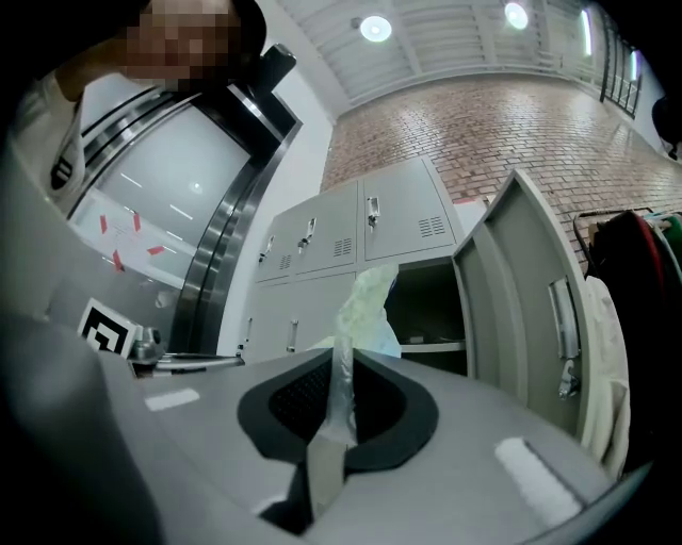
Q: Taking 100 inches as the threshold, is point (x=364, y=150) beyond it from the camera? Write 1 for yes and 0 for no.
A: 0
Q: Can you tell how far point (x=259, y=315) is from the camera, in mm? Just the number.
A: 640
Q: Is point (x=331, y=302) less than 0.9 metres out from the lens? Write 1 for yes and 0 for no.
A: 1
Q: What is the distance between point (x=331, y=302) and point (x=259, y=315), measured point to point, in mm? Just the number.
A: 377
